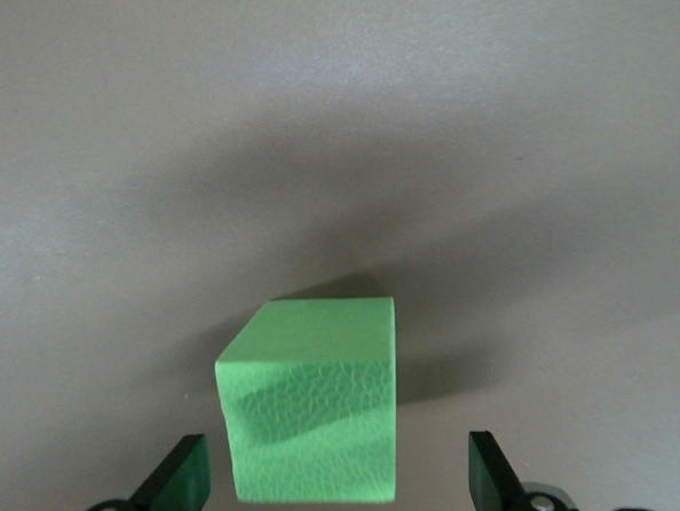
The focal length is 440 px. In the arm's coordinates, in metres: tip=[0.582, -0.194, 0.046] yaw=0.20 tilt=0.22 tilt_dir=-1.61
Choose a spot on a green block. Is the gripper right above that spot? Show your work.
Green block: at (306, 384)
Where the gripper would land: (340, 438)
Error right in the picture ≈ -0.011 m
Error up in the picture ≈ 0.024 m
Picture right, in the arm's axes = (cos(yaw), sin(yaw)) = (cos(0.20), sin(0.20)) = (0.980, 0.199)
Picture up, in the arm's axes = (-sin(yaw), cos(yaw)) = (-0.199, 0.980)
Move = error right × picture right + error up × picture up = -0.011 × (0.980, 0.199) + 0.024 × (-0.199, 0.980) = (-0.016, 0.021) m
Target = tip + move = (0.582, -0.194) + (-0.016, 0.021) = (0.566, -0.173) m
Length of the move = √((-0.016)² + 0.021²) = 0.026 m
Lined up (within 0.02 m)? 0.026 ≥ 0.02, so no
